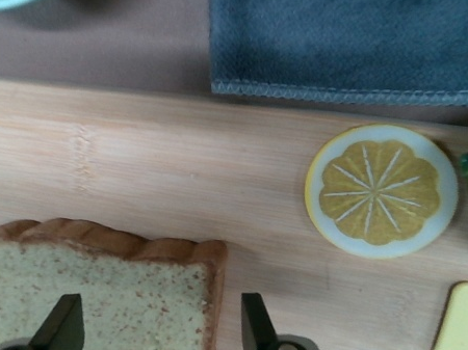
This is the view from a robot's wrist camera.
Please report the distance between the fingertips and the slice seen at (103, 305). That's about 5.2 cm.
